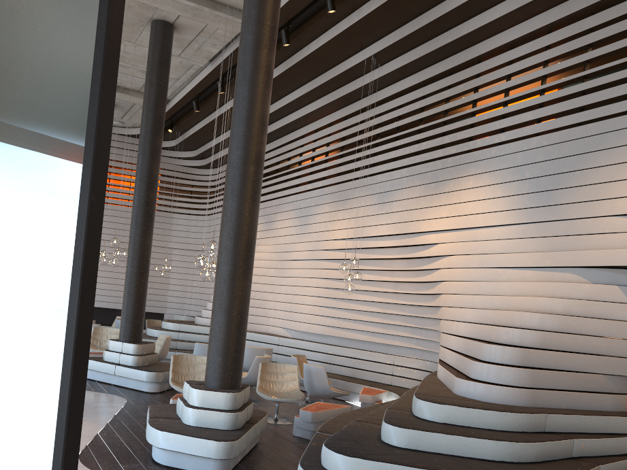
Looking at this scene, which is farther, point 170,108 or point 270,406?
point 170,108

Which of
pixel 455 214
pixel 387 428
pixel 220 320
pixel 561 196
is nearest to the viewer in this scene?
pixel 387 428

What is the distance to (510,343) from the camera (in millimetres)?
5961

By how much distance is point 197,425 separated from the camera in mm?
5590

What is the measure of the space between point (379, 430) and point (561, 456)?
5.12 feet

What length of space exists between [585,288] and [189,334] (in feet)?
29.2

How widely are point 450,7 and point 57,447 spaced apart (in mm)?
7968

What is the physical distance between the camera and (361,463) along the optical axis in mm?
4264

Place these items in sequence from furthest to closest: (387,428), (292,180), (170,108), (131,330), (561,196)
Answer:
(170,108) → (292,180) → (131,330) → (561,196) → (387,428)

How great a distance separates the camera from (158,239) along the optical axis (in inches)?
710

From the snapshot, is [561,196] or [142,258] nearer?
[561,196]

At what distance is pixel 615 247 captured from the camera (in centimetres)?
617

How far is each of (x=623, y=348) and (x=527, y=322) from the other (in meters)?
0.92

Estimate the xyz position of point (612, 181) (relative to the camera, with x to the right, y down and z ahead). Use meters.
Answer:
(3.12, -0.55, 6.37)

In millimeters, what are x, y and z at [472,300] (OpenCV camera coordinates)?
(2030, 835, 7624)

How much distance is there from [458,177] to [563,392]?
3757 millimetres

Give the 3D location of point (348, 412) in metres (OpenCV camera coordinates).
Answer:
(0.43, 2.17, 7.15)

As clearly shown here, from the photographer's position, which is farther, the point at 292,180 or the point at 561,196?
the point at 292,180

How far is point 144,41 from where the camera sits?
11251 millimetres

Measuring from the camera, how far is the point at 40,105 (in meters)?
1.41

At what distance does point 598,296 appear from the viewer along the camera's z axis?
20.1 feet

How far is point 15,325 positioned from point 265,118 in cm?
508

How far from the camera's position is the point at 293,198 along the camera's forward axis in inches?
511
